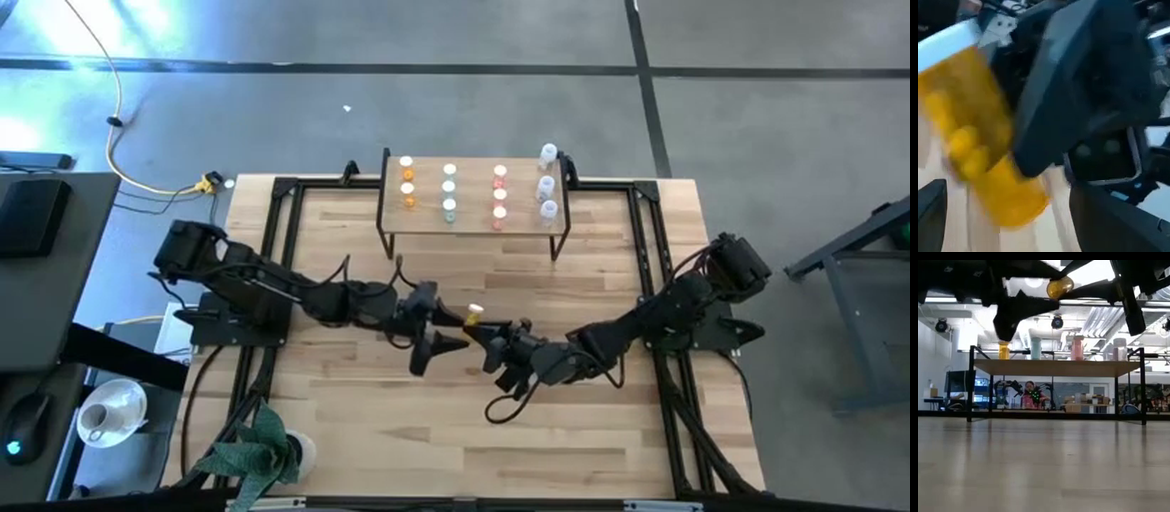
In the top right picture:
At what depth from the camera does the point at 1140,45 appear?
0.132 metres

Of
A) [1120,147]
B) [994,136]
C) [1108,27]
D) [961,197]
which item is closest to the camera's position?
[994,136]

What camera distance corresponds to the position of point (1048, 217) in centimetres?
41.4

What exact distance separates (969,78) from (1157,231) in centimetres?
6.1

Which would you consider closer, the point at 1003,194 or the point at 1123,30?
the point at 1003,194

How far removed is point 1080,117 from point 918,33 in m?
0.428

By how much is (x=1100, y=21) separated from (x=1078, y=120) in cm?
4.0

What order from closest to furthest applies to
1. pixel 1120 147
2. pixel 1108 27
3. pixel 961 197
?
pixel 1108 27 < pixel 1120 147 < pixel 961 197

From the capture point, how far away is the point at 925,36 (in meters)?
0.470

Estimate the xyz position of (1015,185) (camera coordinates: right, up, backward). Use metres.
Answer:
(-0.009, -0.019, -0.097)

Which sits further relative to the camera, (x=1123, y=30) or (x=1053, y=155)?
(x=1123, y=30)

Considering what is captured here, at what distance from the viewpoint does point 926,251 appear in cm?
7.4

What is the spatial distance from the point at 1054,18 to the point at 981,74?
0.164 feet

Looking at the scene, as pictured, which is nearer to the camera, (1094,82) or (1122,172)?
(1094,82)

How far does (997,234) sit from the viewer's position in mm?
336

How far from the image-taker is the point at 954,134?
0.283 feet

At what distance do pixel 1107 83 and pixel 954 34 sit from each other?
0.245ft

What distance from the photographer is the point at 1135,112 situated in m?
0.140

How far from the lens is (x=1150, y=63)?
13.7 centimetres

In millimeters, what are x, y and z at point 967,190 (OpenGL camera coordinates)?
(-96, -81, -365)

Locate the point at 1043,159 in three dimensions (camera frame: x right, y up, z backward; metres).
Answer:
(-0.001, -0.011, -0.100)

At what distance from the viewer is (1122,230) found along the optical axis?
3.06 inches

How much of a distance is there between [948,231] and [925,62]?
0.267 metres
